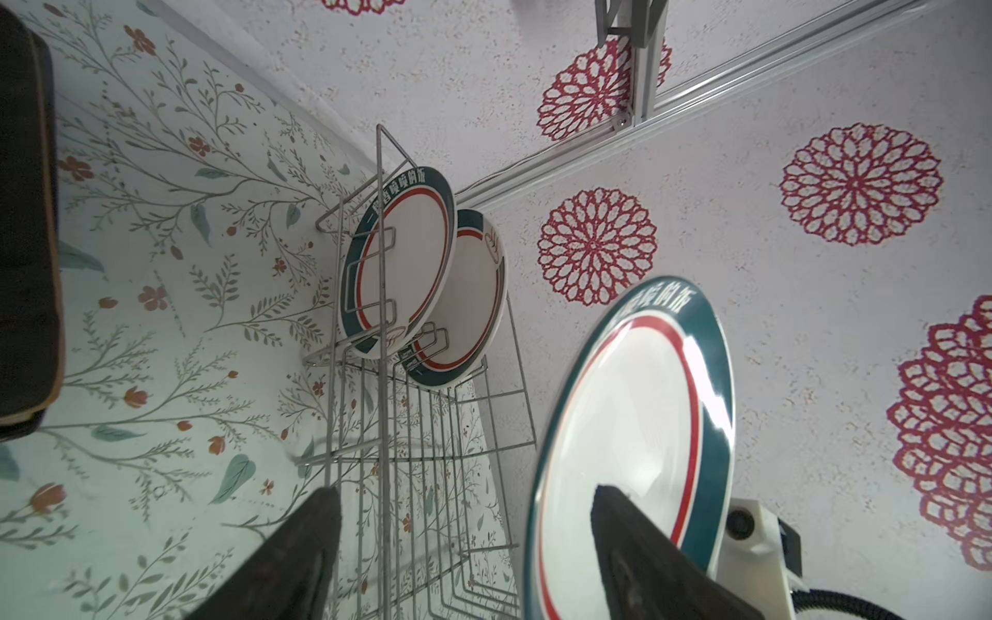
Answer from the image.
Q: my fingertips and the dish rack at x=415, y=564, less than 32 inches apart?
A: Yes
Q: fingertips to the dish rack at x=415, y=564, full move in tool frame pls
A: 2.1 inches left, 12.5 inches down and 6.3 inches forward
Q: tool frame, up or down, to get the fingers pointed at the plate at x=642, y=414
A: Down
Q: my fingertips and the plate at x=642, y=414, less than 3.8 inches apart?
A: No
